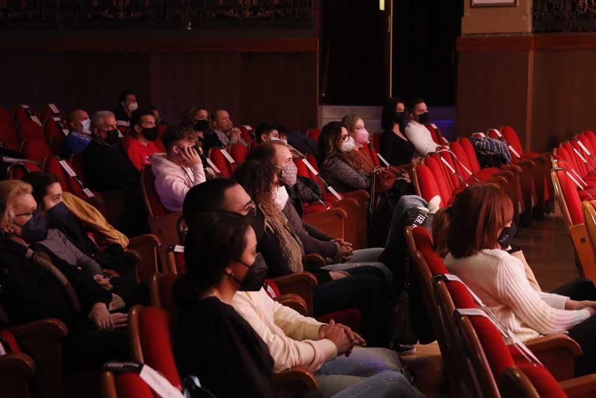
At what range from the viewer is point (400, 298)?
12.8ft

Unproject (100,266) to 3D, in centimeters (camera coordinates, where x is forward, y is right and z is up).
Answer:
(393, -90, -31)

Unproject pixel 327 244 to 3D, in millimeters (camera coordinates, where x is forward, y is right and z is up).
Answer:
(4195, 143, -219)

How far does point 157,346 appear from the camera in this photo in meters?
2.00

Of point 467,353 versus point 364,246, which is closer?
point 467,353

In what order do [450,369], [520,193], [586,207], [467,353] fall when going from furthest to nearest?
1. [520,193]
2. [586,207]
3. [450,369]
4. [467,353]

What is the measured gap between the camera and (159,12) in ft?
36.1

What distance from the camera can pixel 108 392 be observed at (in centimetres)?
159

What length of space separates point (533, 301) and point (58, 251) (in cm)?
197

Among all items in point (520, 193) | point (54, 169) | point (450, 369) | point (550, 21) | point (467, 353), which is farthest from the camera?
point (550, 21)

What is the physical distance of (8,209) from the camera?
3.10m

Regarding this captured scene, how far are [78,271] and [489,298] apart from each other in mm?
1525

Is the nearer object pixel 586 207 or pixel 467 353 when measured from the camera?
pixel 467 353

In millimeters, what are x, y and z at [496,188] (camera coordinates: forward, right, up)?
(2918, 669, 36)

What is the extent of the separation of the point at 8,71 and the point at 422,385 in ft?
31.0

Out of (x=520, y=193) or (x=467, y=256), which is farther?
(x=520, y=193)

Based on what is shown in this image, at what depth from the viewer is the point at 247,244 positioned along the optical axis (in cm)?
222

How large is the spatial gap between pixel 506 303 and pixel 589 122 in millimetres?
7904

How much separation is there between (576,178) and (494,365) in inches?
179

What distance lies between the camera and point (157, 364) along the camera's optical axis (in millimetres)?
1955

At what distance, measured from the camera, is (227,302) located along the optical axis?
2.28m

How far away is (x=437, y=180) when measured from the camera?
5.61m

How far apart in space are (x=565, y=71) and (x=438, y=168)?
511cm
